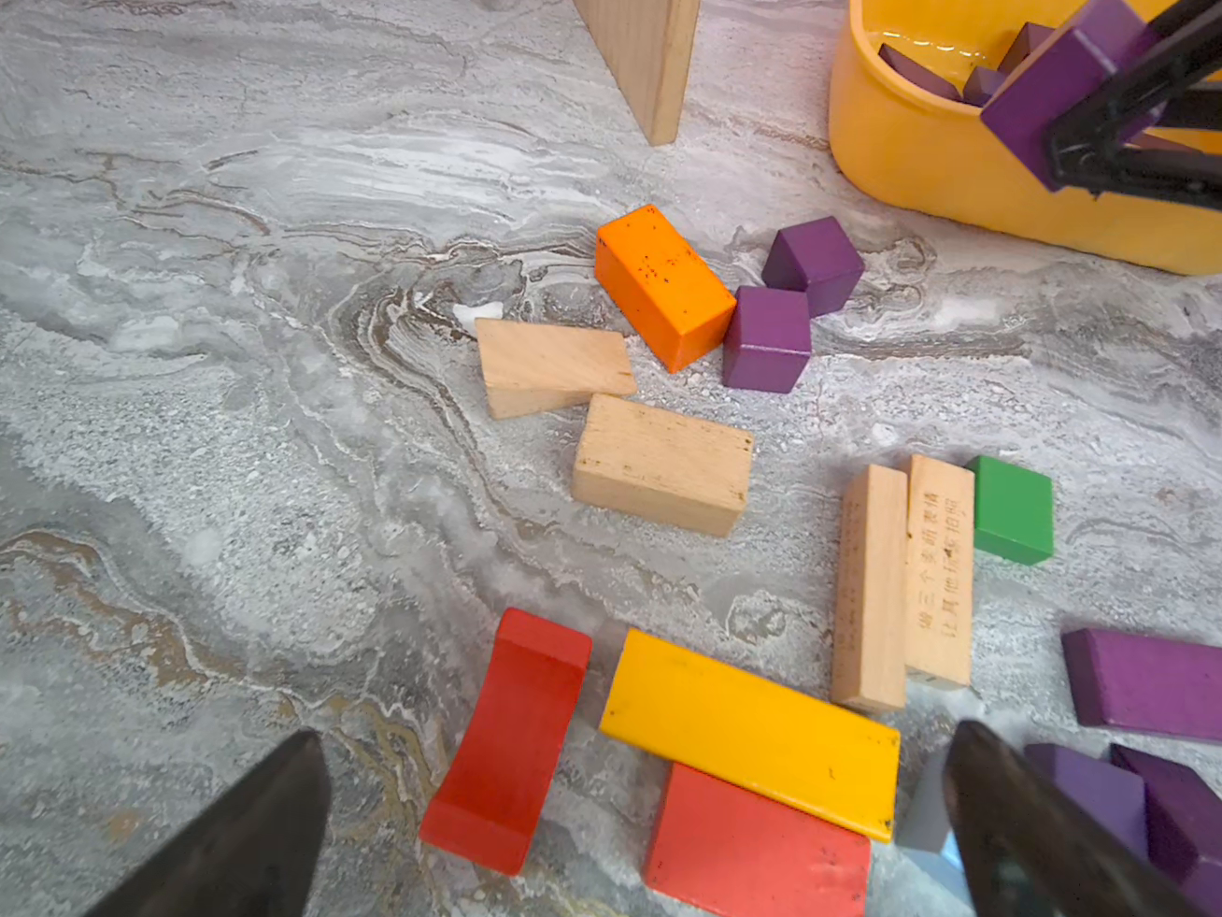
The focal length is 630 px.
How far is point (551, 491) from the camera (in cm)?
23.8
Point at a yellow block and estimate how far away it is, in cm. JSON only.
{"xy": [751, 731], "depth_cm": 19.2}
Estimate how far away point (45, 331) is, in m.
0.247
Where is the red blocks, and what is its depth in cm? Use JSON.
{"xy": [760, 856], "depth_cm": 17.8}
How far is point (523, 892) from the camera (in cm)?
18.1
